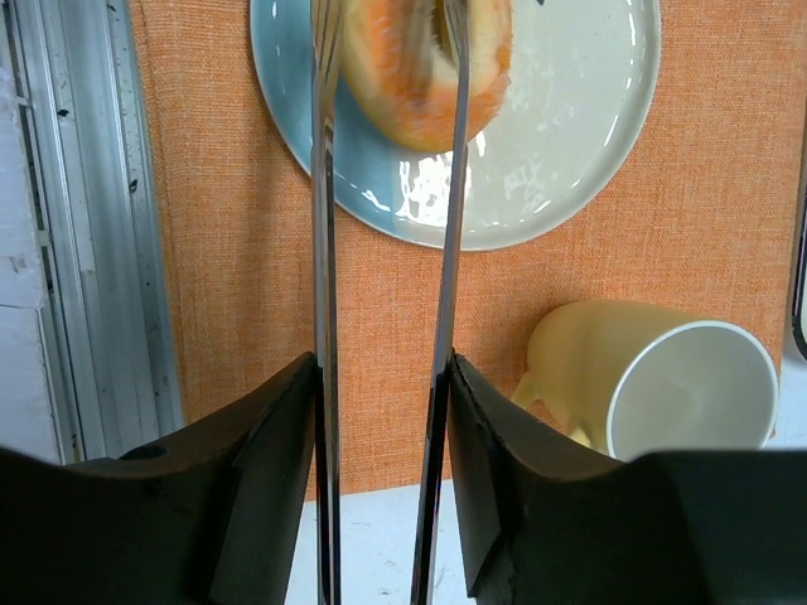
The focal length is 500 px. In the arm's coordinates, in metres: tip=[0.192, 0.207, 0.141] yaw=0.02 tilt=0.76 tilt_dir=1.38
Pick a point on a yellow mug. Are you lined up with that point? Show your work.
Yellow mug: at (626, 372)
Spot straight below the gripper: (348, 307)
Error right in the picture ≈ 0.101 m
Error up in the picture ≈ -0.015 m
Picture right, in the arm's axes = (cos(yaw), sin(yaw)) = (cos(0.02), sin(0.02)) = (1.000, 0.020)
Picture up, in the arm's axes = (-sin(yaw), cos(yaw)) = (-0.020, 1.000)
Move = error right × picture right + error up × picture up = 0.101 × (1.000, 0.020) + (-0.015) × (-0.020, 1.000) = (0.101, -0.013) m
Goal = tip + move = (0.192, 0.207) + (0.101, -0.013) = (0.293, 0.194) m
Distance to move = √(0.101² + (-0.013)²) = 0.102 m
Lined up (within 0.02 m)? 0.102 ≥ 0.02, so no
